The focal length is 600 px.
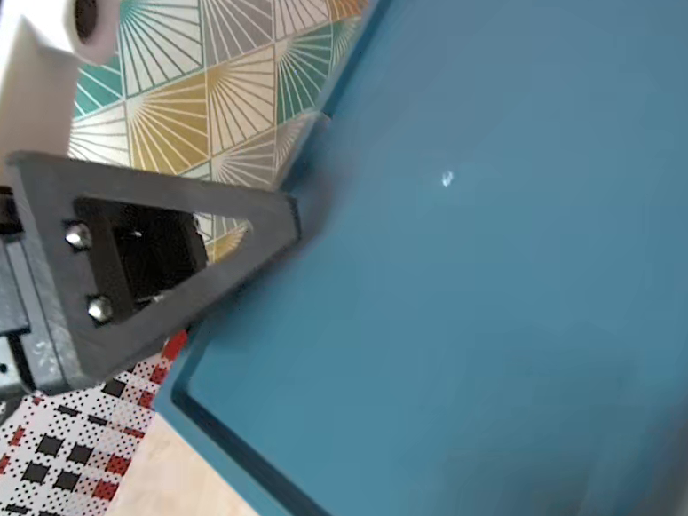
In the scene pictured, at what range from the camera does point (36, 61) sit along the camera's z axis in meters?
0.243

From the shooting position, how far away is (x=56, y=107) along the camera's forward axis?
252 millimetres

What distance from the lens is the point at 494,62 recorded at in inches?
7.37

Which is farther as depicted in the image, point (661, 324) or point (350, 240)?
point (350, 240)

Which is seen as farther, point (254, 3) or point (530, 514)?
point (254, 3)

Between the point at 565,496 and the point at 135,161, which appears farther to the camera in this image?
the point at 135,161

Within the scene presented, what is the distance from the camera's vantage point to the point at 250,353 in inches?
8.25

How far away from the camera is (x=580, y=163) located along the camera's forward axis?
0.469 feet

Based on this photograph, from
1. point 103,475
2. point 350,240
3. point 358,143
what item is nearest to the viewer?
point 350,240

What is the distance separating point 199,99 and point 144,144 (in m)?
0.064

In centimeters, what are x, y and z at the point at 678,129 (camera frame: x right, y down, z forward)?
(7.5, -2.7, 12.7)

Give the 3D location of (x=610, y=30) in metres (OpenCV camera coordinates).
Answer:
(0.072, -0.056, 0.157)

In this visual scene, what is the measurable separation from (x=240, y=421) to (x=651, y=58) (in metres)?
0.154

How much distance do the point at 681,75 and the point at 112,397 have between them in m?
0.760

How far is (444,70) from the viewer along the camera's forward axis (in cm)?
20.5

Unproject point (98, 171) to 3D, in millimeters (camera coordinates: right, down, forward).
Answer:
(-72, -23, 204)

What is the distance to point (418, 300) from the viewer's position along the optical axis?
6.39 inches

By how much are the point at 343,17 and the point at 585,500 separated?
65.7 cm

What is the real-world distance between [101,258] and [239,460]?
0.247 ft

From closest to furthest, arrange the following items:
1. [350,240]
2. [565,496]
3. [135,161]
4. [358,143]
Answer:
[565,496], [350,240], [358,143], [135,161]

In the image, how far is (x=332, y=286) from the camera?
0.194 metres

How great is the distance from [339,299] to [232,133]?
474mm

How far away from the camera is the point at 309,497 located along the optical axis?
15.7cm
